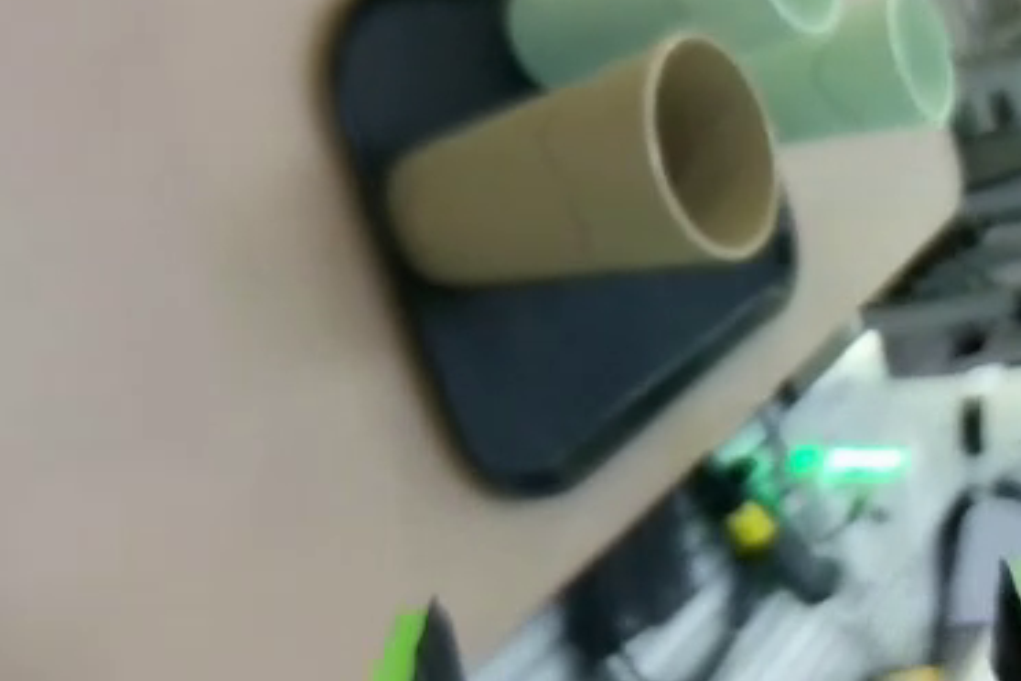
Q1. Give me the width of the tan cup at (638, 166), please. A rough figure will do. Don't use digits.
A1. seven centimetres

Q2. Report the longest visible dimension of the tan cup at (638, 166). A rough figure will do. Don't use digits.
A2. sixteen centimetres

Q3. depth of the tan cup at (638, 166)
A rough figure will do. Don't use digits.
A3. thirty-five centimetres

